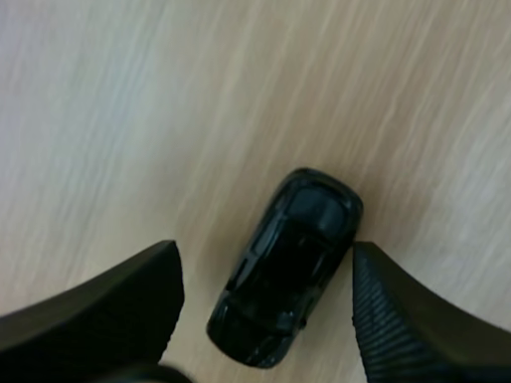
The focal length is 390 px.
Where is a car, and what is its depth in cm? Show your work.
Position in the image: (289, 276)
Endpoints: (233, 358), (335, 180)
Size in the image = √((335 − 233)² + (358 − 180)²) = 205 px
Real size ≈ 6.6 cm
Distance from the camera = focal length × real size ÷ size in the image = 390 × 6.6 ÷ 205 = 12.6 cm
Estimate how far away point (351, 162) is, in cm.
13.1
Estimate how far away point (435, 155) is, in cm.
12.9
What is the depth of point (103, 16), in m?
0.13
